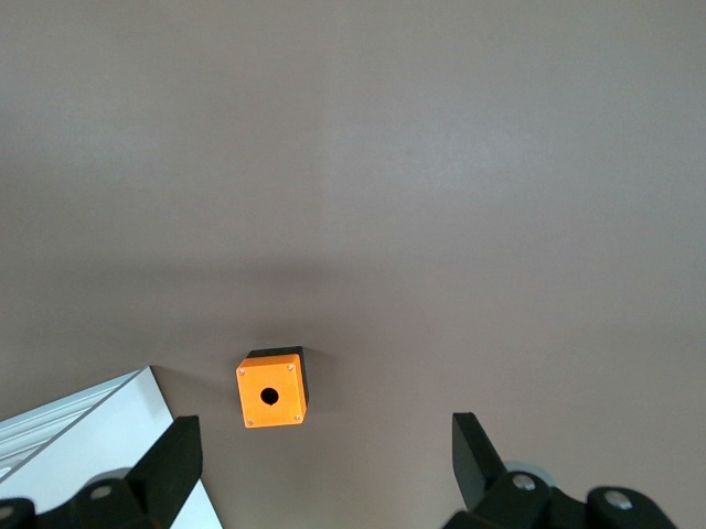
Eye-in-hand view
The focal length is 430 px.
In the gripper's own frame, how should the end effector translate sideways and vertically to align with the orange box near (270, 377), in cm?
Left 8.7 cm, down 11.1 cm.
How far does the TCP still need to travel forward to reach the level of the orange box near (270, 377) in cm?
33.2 cm.
